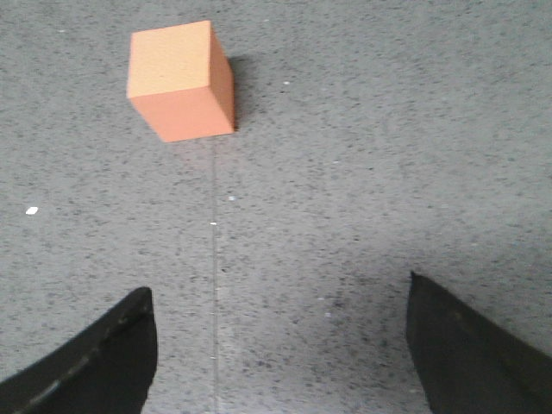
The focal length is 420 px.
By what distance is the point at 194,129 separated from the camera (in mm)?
340

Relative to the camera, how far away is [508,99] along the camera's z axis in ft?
1.049

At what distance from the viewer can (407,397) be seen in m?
0.254

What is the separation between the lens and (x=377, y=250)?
291mm

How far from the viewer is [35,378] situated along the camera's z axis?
73 millimetres

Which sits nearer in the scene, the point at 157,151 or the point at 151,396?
the point at 151,396

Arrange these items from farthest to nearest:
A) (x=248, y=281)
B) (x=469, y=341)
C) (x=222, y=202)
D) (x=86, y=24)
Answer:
(x=86, y=24)
(x=222, y=202)
(x=248, y=281)
(x=469, y=341)

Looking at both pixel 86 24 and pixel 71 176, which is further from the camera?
pixel 86 24

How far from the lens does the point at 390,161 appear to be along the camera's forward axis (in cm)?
31.5

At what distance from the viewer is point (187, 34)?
31.5 cm

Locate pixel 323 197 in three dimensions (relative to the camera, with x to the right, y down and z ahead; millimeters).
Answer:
(37, 0, 312)

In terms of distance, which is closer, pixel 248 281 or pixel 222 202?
pixel 248 281

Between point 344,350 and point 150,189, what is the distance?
0.622 feet

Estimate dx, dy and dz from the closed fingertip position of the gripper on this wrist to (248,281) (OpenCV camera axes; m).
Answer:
(-0.020, 0.027, 0.181)

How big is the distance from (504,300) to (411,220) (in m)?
0.074

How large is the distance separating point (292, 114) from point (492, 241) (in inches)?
6.80

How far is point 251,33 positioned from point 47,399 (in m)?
0.369

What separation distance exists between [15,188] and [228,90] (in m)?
0.198

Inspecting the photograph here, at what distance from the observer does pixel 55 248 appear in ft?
1.089

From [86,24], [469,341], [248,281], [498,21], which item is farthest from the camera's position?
[86,24]

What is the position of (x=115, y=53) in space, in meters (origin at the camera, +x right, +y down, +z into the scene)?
(-0.150, -0.136, 0.405)

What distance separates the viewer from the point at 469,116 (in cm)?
32.0

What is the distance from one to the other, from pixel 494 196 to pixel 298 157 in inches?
5.50

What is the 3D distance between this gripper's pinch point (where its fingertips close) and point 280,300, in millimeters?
176

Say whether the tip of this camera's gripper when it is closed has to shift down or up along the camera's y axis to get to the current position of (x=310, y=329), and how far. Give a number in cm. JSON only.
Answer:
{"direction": "down", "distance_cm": 5.4}

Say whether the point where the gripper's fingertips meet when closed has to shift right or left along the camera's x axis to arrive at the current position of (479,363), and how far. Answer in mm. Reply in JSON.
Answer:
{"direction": "right", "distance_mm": 35}

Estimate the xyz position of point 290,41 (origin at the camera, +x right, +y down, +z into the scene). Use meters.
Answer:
(0.015, -0.137, 0.376)
